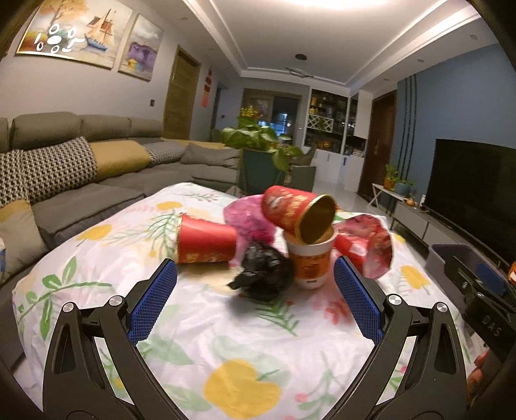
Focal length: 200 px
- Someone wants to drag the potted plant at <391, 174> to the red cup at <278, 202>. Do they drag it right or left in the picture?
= left
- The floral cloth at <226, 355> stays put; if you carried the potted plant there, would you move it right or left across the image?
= left
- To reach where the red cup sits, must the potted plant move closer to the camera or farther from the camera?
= closer
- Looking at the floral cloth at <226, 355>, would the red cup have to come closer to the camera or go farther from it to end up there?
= closer
